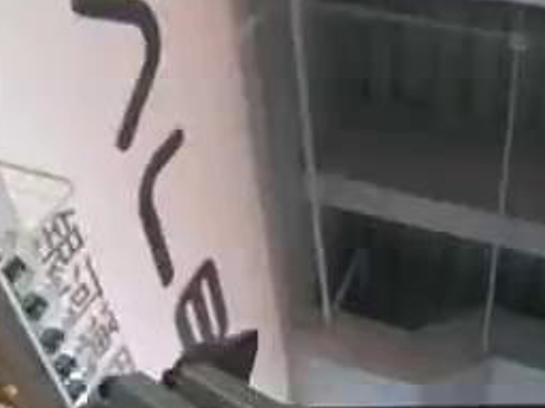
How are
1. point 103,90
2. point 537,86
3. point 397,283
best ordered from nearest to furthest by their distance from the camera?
point 103,90, point 537,86, point 397,283

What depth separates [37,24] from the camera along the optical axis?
7.588ft

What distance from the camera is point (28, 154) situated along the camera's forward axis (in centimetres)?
244.7

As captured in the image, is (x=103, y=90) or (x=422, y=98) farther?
(x=422, y=98)

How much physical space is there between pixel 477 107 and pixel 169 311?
2.236 meters

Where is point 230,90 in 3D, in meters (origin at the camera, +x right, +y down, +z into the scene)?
(-0.195, -0.573, 3.603)

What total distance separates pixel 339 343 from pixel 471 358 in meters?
1.077

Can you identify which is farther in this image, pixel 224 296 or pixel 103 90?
pixel 224 296

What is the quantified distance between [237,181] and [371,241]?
6.918 feet

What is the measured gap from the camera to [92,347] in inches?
121.84

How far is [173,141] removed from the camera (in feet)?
10.675

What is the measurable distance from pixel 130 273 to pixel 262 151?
4.106 feet

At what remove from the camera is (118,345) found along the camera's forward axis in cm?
329.7

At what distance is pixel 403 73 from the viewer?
177.31 inches

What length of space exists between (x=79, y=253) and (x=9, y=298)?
3.079 feet

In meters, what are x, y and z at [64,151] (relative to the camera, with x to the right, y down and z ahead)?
(-0.712, -0.186, 2.609)

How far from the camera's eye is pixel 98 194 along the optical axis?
286.6 centimetres

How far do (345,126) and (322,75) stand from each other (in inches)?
17.98

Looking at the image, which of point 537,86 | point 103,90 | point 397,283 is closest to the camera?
point 103,90

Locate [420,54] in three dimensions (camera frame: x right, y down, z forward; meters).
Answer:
(0.929, -0.938, 4.305)

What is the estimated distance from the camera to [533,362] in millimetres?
5077

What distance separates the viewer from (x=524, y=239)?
3.846 meters

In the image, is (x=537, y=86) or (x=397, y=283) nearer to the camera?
(x=537, y=86)
